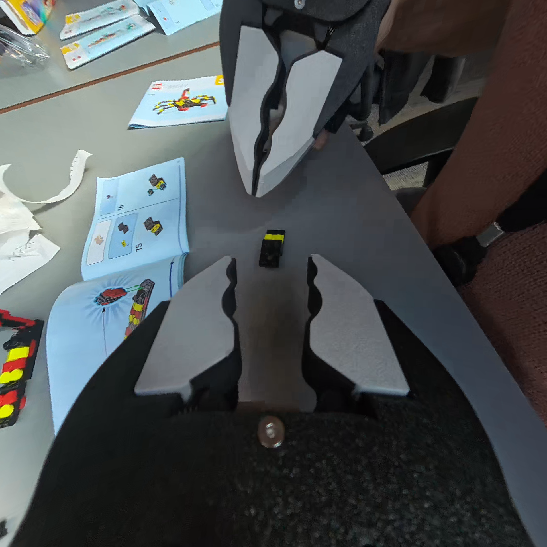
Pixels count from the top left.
The surface at (182, 22) — depth? [cm] Return JSON.
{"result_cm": 41.9}
Can you tell if the surface at (475, 278) is closer to the camera than the surface at (545, 327)? Return JSON.
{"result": false}
At what distance from the camera does the surface at (416, 378) appear? [cm] Return JSON.
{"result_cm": 6.4}
How far is the surface at (96, 3) from me, looking through this camera? [cm] Return JSON.
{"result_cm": 55.3}
